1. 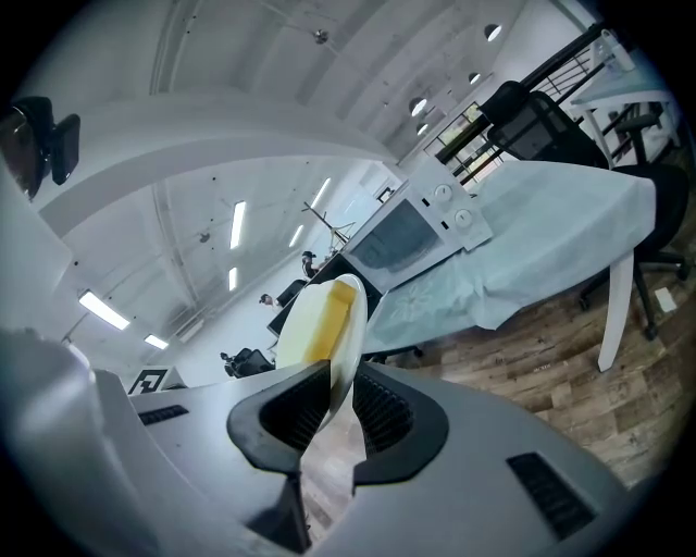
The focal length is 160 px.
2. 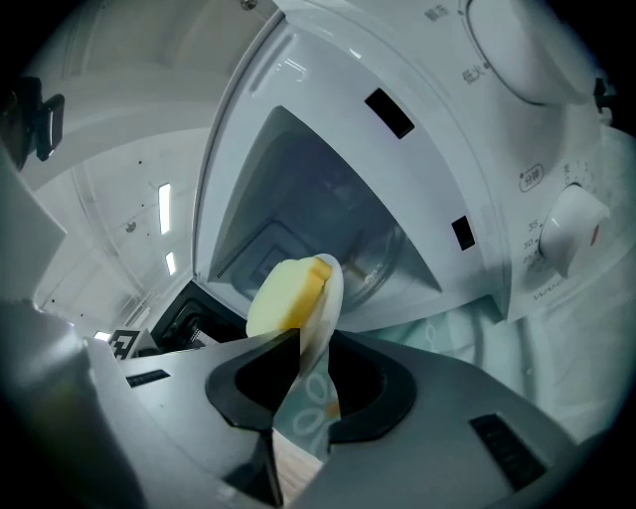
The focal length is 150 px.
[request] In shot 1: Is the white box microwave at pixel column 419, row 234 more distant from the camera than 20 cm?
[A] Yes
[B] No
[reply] [A]
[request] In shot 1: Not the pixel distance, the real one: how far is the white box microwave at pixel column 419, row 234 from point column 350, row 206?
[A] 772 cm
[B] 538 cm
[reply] [B]
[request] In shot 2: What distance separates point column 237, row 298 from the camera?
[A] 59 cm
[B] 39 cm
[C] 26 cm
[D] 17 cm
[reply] [C]
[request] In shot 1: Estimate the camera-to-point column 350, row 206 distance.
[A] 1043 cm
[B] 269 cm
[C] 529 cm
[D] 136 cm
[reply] [C]
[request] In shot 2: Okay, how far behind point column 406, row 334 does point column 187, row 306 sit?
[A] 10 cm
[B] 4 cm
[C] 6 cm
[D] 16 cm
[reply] [C]
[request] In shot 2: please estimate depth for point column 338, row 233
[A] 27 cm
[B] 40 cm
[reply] [B]
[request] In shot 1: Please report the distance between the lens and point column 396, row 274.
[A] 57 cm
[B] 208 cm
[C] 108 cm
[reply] [A]
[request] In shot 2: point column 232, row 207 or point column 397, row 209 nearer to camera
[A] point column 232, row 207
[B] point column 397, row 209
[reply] [B]
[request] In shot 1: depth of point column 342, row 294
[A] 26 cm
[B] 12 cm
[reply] [B]
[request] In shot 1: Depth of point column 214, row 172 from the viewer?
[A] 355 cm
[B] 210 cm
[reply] [B]
